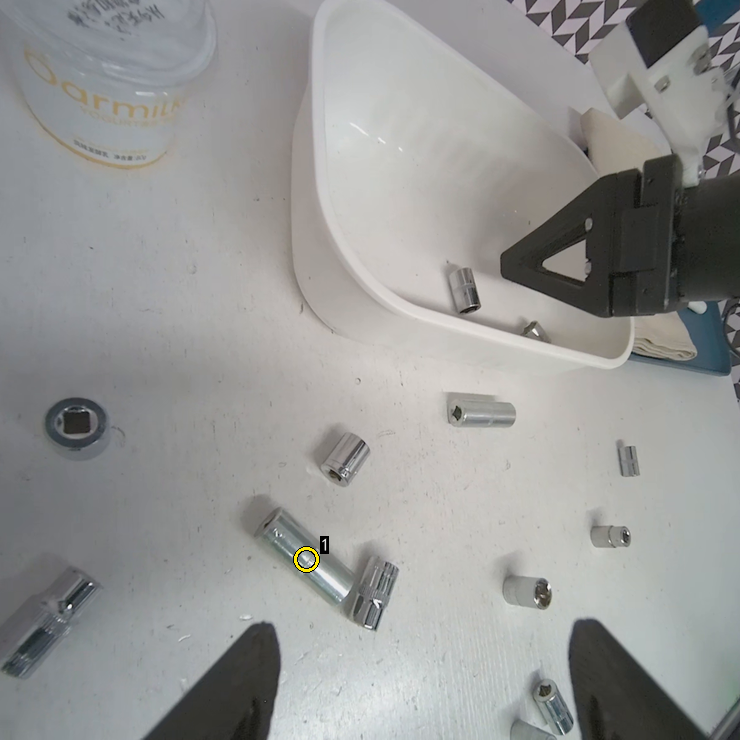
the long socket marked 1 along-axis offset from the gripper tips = 6.9 centimetres
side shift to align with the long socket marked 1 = Left 3.9 centimetres
